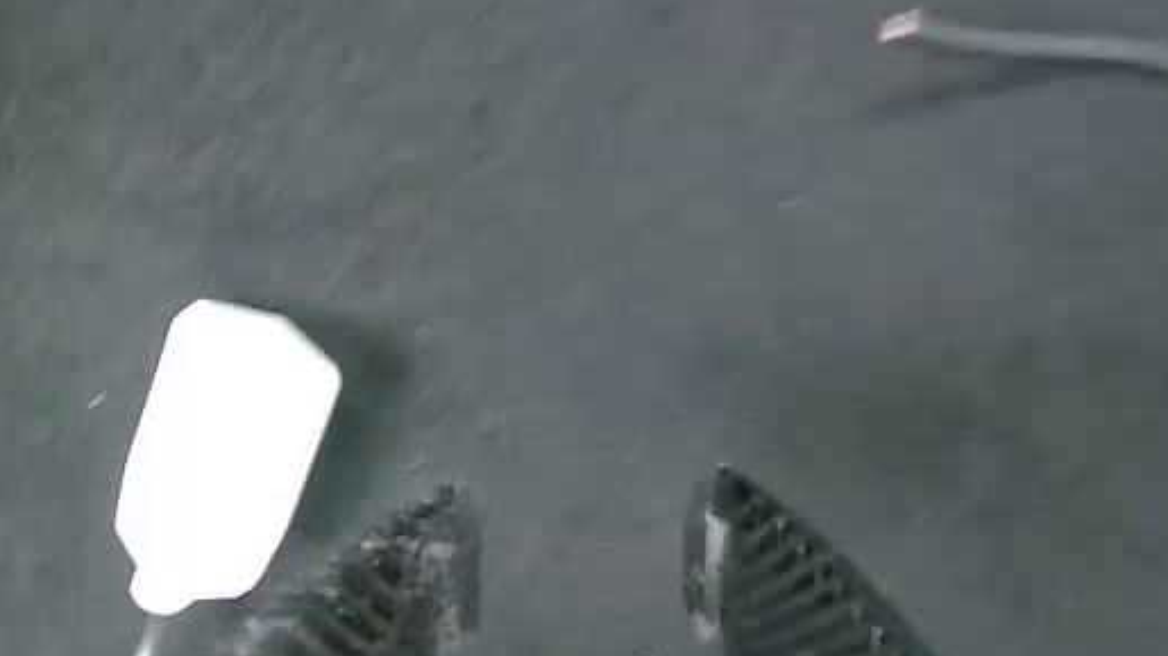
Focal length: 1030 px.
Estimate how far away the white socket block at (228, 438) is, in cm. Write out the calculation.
Physical span ≈ 6.7 cm
Edge pixels: (170, 613), (270, 314)
Apparent span = √((270 − 170)² + (613 − 314)²) = 315 px
Depth = focal length × physical span / apparent span = 1030 × 6.7 / 315 = 21.9 cm
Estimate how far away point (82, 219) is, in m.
0.193
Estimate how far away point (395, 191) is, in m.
0.196
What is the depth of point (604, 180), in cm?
19.8
